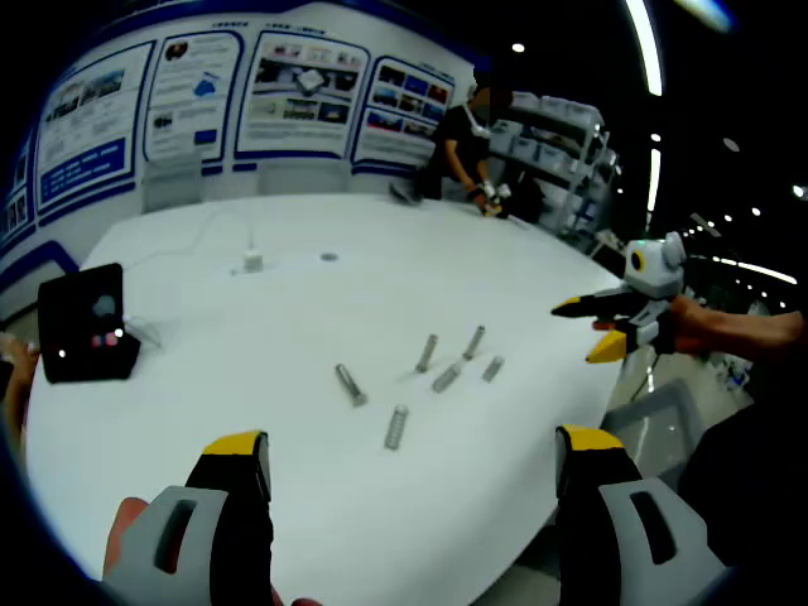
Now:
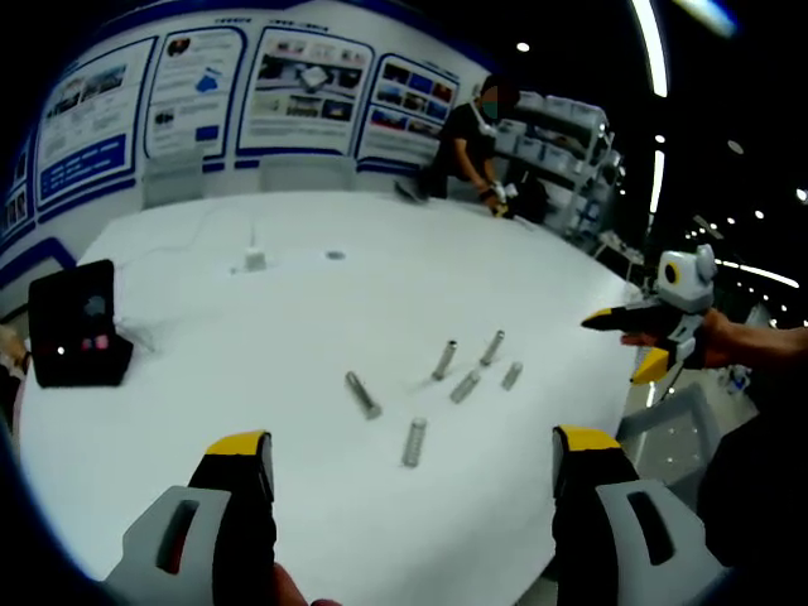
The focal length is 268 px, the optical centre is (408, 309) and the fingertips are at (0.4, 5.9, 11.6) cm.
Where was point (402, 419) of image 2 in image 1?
[386, 407]
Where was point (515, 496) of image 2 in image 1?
[493, 480]
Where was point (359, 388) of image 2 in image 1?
[347, 378]
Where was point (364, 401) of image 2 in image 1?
[351, 389]
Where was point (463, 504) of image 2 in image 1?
[442, 486]
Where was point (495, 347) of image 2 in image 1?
[476, 342]
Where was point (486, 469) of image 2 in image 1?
[465, 454]
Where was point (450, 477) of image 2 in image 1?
[429, 461]
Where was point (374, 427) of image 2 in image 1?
[360, 414]
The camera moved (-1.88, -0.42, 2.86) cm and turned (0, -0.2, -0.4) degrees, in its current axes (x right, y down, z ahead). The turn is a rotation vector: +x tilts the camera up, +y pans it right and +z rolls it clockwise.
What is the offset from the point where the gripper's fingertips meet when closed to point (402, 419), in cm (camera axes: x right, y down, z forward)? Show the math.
Same point in image 1: (386, 407)
Lens distortion: small
With the camera's turn undone = (386, 407) rotated by (0, 0.2, 0.4) degrees = (386, 407)
Parallax in x = 386 − 402 = -16 px
Pixels from centre = 386 − 408 = -22 px
Depth = (focal length × move right − pixels from centre × move ahead) ÷ parallax = (268 × (-1.88) − (-22) × 2.86) ÷ (-16) = (-503.84 − (-62.92)) ÷ (-16) = -440.92 ÷ (-16) = 27.6 cm
Right of the camera ≈ -0.7 cm
Down from the camera ≈ 12.1 cm
Offset = (right, down, depth) − fingertips = (-0.7, 12.1, 27.6) − (0.4, 5.9, 11.6) = (-1.1, 6.2, 16.0) cm
Between the fingers? no
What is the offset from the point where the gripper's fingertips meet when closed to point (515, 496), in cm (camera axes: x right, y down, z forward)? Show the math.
Same point in image 1: (493, 480)
Lens distortion: too large to triangulate
Depth ≈ 21.1 cm
Right of the camera ≈ 11.1 cm
Down from the camera ≈ 19.4 cm
Offset = (right, down, depth) − fingertips = (11.1, 19.4, 21.1) − (0.4, 5.9, 11.6) = (10.7, 13.5, 9.5) cm
Between the fingers? no
